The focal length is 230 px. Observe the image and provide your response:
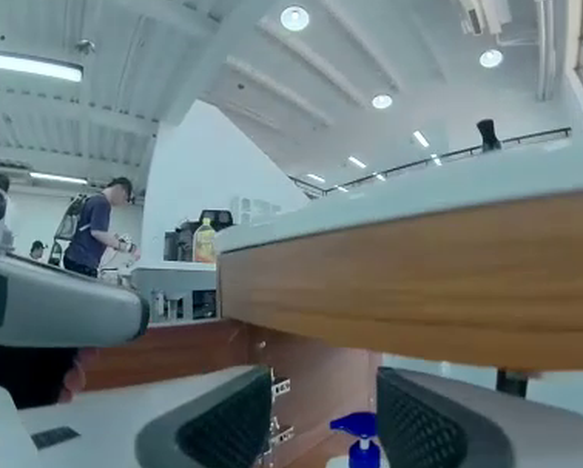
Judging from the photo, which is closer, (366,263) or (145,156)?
(366,263)

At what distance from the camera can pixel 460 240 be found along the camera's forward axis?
0.09 meters

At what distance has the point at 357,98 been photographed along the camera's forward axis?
674.5 centimetres

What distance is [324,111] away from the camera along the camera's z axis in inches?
302.26

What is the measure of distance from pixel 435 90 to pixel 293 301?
8.01 metres

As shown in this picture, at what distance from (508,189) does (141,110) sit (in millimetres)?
3867

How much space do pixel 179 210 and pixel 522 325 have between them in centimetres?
352.9

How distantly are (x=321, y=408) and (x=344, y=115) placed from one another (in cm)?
886.6

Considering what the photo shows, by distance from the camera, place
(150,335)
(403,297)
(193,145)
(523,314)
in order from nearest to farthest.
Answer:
(523,314)
(403,297)
(150,335)
(193,145)

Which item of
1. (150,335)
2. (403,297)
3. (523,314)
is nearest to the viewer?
(523,314)

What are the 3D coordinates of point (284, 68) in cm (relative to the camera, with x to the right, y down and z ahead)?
(-31.1, -466.7, 600.5)

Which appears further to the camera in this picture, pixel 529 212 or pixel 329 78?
pixel 329 78

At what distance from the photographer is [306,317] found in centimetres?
16.1

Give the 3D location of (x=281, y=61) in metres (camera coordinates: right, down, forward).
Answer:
(-0.394, -4.718, 5.733)

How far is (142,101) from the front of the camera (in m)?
2.65

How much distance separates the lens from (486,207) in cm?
8.5

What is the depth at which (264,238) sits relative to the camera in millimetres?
211

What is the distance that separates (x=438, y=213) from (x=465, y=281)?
0.04 m

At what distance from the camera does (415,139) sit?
7.39 metres

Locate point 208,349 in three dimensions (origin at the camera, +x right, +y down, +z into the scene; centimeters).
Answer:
(-8.8, 11.7, 22.2)

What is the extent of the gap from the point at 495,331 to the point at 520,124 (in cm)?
710.3

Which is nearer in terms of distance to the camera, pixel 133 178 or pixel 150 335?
pixel 150 335

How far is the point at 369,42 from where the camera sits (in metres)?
4.70
